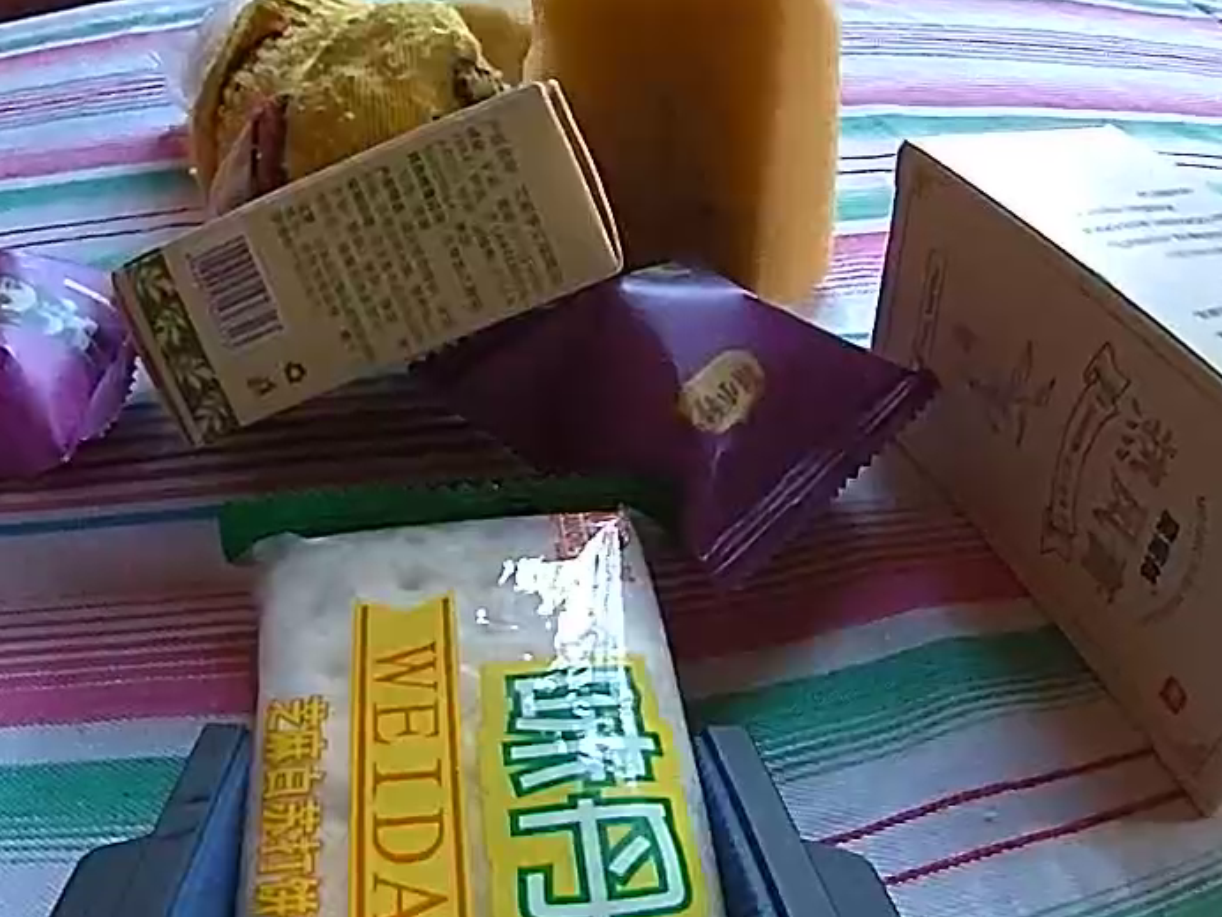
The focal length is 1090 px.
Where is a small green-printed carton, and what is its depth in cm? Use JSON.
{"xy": [371, 278], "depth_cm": 15.2}
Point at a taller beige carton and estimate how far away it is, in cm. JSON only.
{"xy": [1184, 437], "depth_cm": 10.8}
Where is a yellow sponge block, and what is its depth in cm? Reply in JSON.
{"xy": [698, 101], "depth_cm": 17.7}
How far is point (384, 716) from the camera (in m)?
0.111
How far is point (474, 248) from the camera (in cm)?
15.1
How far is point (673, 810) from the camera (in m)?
0.099
